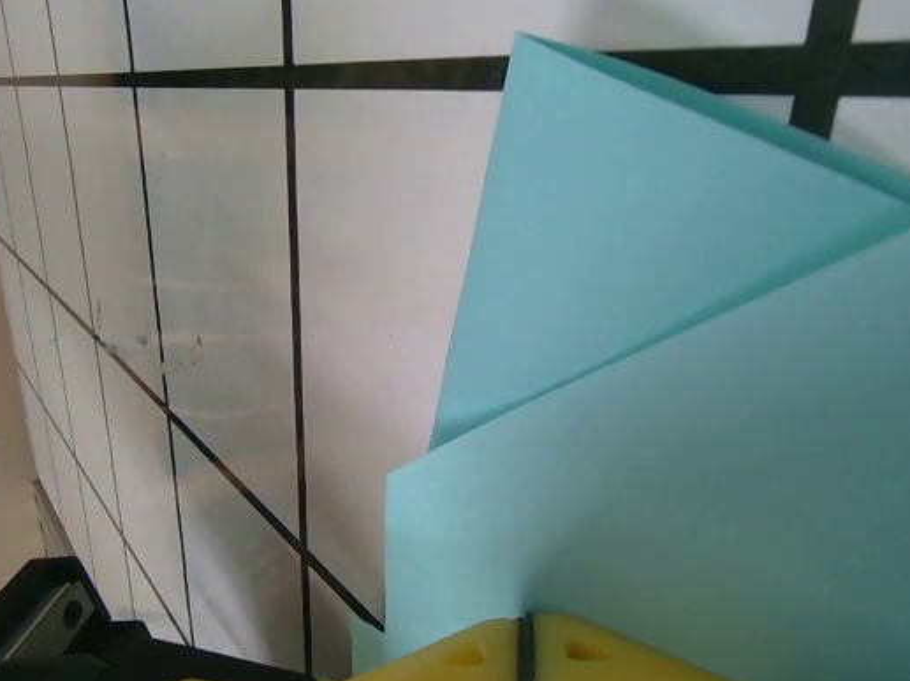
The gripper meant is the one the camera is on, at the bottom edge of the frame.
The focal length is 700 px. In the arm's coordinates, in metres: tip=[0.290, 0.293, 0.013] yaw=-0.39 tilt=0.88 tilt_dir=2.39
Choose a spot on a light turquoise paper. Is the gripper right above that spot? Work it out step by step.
Light turquoise paper: pixel (743, 498)
Where the gripper would land: (554, 641)
Gap right in the picture ≈ 0.030 m
Gap up in the picture ≈ 0.029 m
Picture right, in the arm's axes = (cos(yaw), sin(yaw)) = (cos(-0.39), sin(-0.39)) = (0.925, -0.380)
Picture up, in the arm's axes = (-sin(yaw), cos(yaw)) = (0.380, 0.925)
Move = gap right * picture right + gap up * picture up = 0.030 * (0.925, -0.380) + 0.029 * (0.380, 0.925) = (0.039, 0.015) m
Target = tip + move = (0.290, 0.293) + (0.039, 0.015) = (0.329, 0.308) m
Length of the move = sqrt(0.039^2 + 0.015^2) = 0.042 m
Lined up (within 0.02 m)? 0.042 >= 0.02, so no
